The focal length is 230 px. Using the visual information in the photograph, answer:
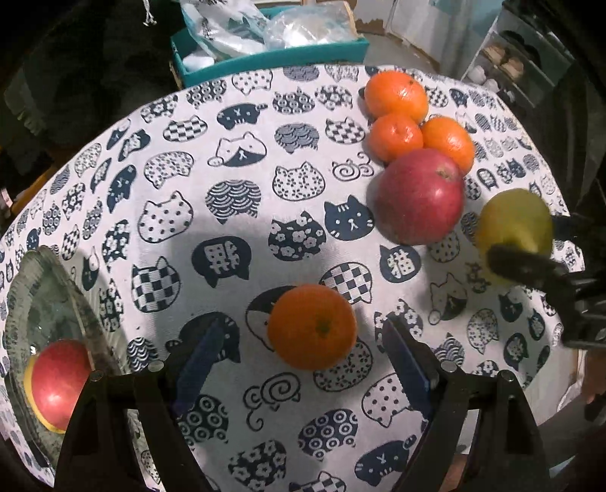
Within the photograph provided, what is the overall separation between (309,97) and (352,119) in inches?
1.93

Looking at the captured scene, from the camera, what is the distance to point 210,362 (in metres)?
0.09

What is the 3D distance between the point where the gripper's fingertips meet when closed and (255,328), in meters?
0.03

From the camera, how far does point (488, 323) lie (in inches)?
5.89

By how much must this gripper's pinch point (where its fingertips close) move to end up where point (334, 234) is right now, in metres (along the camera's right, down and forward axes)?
(0.024, -0.050, 0.036)

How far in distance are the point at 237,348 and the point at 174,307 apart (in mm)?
45

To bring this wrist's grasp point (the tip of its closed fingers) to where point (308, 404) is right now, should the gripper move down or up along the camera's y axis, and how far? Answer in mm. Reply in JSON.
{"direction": "down", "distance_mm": 58}

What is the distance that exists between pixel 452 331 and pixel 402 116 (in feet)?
0.60

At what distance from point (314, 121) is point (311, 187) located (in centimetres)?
7.6

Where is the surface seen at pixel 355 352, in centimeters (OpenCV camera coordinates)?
(3.6, 6.4, 14.1)

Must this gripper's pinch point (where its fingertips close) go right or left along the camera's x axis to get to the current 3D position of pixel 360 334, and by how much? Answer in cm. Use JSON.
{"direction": "right", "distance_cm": 4.0}

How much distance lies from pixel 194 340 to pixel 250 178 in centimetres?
12.3

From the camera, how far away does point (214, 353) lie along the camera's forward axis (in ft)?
0.31

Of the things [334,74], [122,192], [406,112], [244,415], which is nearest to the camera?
[244,415]

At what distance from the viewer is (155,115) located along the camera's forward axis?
162 millimetres

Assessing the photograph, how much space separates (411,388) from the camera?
0.237 ft

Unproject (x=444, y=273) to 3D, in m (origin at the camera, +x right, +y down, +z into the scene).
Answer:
(0.120, 0.015, 0.168)

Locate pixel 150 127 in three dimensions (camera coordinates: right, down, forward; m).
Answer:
(-0.139, -0.118, 0.157)

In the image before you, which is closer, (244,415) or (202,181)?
(244,415)

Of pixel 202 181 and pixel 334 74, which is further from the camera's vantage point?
pixel 334 74

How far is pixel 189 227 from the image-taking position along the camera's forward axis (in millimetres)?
140

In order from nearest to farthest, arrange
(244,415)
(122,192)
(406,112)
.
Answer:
(244,415), (122,192), (406,112)

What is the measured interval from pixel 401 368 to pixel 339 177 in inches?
5.88

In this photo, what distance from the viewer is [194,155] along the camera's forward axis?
0.16 metres

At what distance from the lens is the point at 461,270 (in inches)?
6.68

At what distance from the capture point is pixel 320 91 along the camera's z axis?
0.651ft
